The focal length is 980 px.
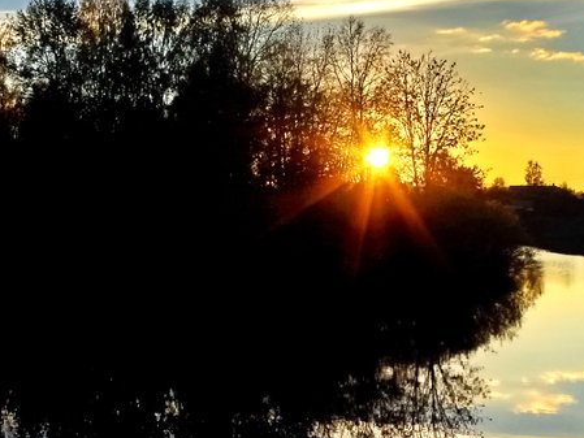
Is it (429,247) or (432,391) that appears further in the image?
(429,247)

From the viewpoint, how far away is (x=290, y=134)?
4776cm

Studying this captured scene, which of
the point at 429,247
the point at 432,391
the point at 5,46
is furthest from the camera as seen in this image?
the point at 5,46

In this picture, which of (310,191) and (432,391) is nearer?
(432,391)

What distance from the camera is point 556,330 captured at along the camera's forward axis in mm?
28050

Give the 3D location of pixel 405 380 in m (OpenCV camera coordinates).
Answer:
(2.16, 3.03, 19.25)

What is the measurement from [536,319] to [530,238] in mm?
24279

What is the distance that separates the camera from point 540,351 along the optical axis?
23.8 metres

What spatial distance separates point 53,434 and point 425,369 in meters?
8.35

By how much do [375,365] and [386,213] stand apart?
2244cm

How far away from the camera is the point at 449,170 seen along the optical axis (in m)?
57.1

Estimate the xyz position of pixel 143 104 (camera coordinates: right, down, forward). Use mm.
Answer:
(-6947, -5371, 45500)

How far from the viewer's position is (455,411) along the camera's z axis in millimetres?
16537

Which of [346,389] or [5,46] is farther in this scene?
[5,46]

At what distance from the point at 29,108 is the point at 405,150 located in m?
24.4

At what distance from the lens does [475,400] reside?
17438 millimetres

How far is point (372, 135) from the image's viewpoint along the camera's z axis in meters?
56.7

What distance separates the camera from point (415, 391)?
18054 mm

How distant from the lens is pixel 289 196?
144ft

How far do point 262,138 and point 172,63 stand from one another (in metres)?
8.83

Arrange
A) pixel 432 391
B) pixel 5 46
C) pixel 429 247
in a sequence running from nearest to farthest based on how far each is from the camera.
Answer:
1. pixel 432 391
2. pixel 429 247
3. pixel 5 46

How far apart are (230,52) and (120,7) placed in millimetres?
6868

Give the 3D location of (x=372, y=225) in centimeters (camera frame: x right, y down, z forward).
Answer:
(344, 22, 4221)
